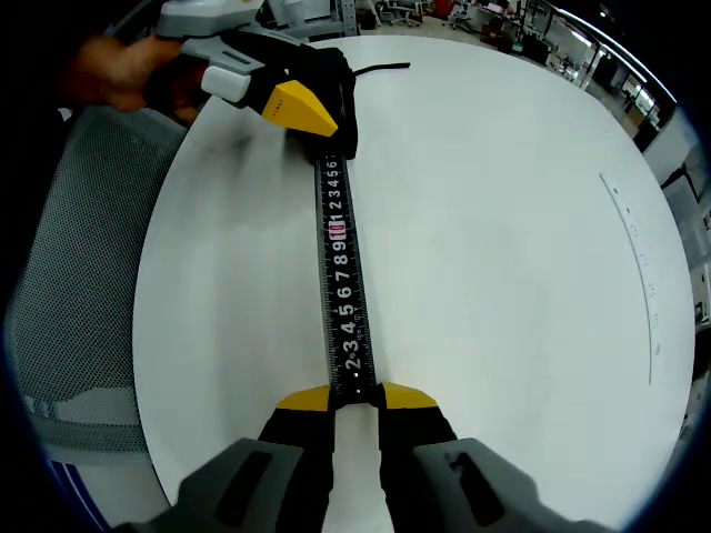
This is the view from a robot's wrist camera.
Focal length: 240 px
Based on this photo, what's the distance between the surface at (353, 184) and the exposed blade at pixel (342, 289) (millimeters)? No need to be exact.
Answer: 85
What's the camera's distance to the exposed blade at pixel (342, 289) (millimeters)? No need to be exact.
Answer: 126
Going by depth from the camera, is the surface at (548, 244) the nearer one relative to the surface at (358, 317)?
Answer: No
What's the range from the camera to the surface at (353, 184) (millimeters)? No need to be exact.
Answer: 166
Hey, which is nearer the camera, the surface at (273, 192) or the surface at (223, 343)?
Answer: surface at (223, 343)
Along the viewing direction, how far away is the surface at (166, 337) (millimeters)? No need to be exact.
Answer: 138
